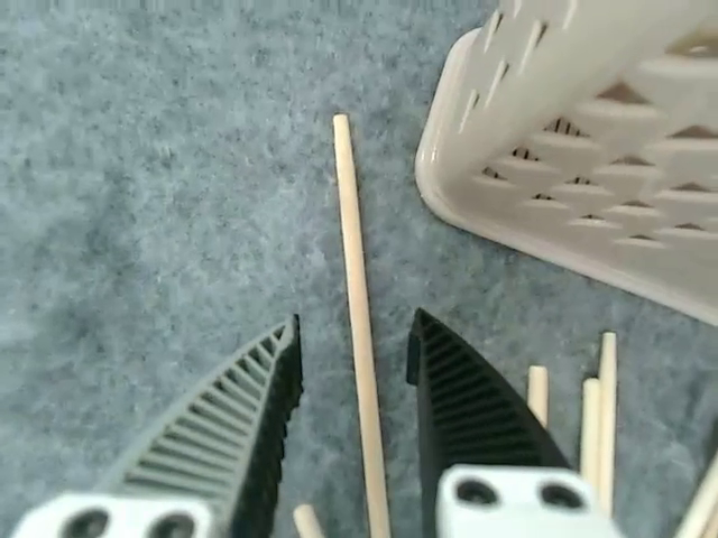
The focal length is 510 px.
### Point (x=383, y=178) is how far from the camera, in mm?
I'd say 168 millimeters.

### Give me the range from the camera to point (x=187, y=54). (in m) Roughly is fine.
Around 0.16 meters.

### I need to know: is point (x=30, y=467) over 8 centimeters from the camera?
yes

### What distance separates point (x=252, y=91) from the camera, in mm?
Somewhere near 166 millimeters.

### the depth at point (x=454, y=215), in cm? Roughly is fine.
It's roughly 16 centimeters from the lens.

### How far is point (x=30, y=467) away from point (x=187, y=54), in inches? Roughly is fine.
About 5 inches, straight-line.

